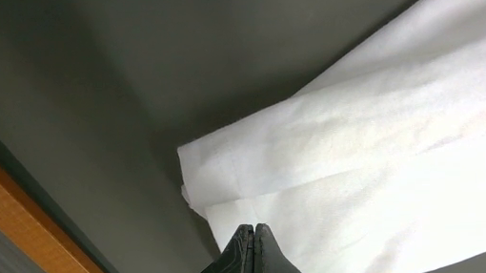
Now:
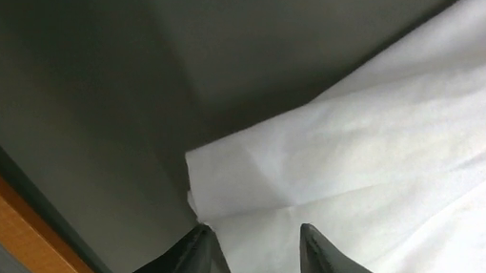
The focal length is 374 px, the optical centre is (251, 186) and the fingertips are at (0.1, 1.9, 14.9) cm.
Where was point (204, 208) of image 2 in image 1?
[195, 196]
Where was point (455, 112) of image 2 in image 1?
[414, 101]
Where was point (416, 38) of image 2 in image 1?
[379, 37]
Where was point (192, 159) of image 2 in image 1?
[183, 153]
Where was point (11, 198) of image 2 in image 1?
[20, 196]
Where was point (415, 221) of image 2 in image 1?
[390, 204]
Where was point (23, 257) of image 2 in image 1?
[31, 252]
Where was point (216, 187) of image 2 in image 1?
[204, 177]
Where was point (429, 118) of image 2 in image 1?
[392, 108]
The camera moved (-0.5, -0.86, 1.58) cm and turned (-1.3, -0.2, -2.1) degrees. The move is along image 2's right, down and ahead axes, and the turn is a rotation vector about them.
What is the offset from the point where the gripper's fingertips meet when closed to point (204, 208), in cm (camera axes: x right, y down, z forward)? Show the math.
Same point in image 1: (195, 196)
Lens distortion: small
With the camera's turn undone = (195, 196) rotated by (1.3, 0.2, 2.1) degrees = (196, 185)
Disparity in y = 185 - 208 = -23 px
Pixels from centre = 185 - 186 = -1 px
Depth = (focal length * move down - pixels from centre * move ahead) / disparity = (374 * (-0.86) - (-1) * 1.58) / (-23) = (-321.64 - (-1.58)) / (-23) = -320.06 / (-23) = 13.9 cm
Right of the camera = (x - centre x) * depth / focal length = (204 - 251) * 13.9 / 374 = -1.7 cm
Down from the camera = (y - centre y) * depth / focal length = (208 - 186) * 13.9 / 374 = 0.8 cm
Offset = (right, down, depth) - fingertips = (-1.7, 0.8, 13.9) - (0.1, 1.9, 14.9) = (-1.8, -1.1, -1.0) cm
Between the fingers? maybe
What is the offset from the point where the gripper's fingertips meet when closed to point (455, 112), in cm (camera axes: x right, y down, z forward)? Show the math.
Same point in image 1: (414, 101)
Lens distortion: small
With the camera's turn undone = (414, 101) rotated by (1.3, 0.2, 2.1) degrees = (420, 98)
Disparity in x = 420 - 455 = -35 px
Pixels from centre = 420 - 251 = 169 px
Depth = (focal length * move right - pixels from centre * move ahead) / disparity = (374 * (-0.5) - 169 * 1.58) / (-35) = (-187 - 267.02) / (-35) = -454.02 / (-35) = 13.0 cm
Right of the camera = (x - centre x) * depth / focal length = (455 - 251) * 13.0 / 374 = 7.1 cm
Down from the camera = (y - centre y) * depth / focal length = (112 - 186) * 13.0 / 374 = -2.6 cm
Offset = (right, down, depth) - fingertips = (7.1, -2.6, 13.0) - (0.1, 1.9, 14.9) = (7.0, -4.5, -1.9) cm
Between the fingers? no
